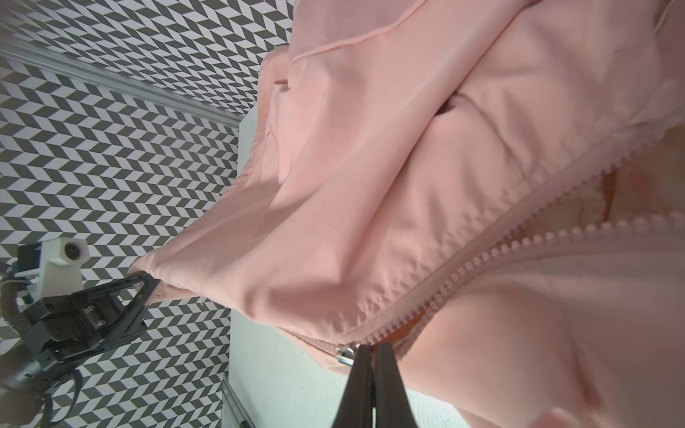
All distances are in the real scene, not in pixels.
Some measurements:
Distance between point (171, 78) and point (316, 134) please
Approx. 65.8 centimeters
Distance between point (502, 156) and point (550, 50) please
Approx. 4.1 centimeters
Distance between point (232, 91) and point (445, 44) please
Approx. 69.3 centimeters
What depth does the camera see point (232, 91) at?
Approx. 63.9 centimeters
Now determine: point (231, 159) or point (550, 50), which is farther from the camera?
Point (231, 159)
